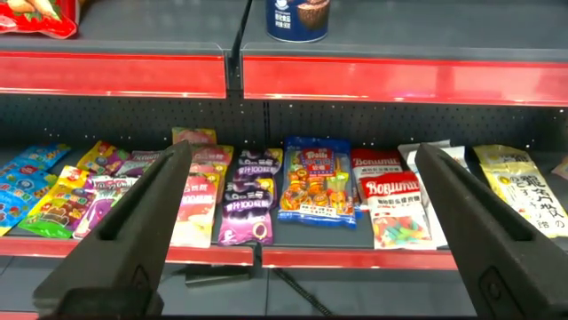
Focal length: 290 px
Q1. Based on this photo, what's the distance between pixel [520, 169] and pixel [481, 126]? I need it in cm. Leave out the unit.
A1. 13.0

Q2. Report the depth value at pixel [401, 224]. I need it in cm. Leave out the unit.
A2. 57.3

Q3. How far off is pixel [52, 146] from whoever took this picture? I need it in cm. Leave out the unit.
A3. 74.8

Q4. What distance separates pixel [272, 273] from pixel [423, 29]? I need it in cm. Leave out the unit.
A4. 73.9

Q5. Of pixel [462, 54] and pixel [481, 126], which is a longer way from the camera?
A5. pixel [481, 126]

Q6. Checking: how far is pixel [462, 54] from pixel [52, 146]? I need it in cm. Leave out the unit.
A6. 90.8

